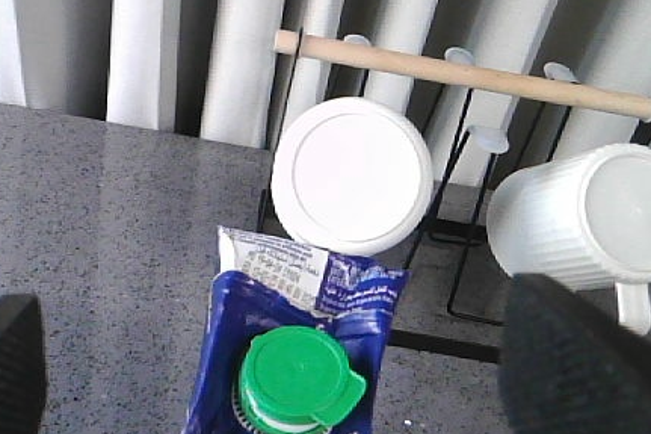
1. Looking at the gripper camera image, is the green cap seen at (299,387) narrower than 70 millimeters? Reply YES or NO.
YES.
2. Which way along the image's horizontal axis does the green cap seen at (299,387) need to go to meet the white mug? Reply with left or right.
Right.
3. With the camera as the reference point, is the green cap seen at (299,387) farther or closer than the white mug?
Closer.
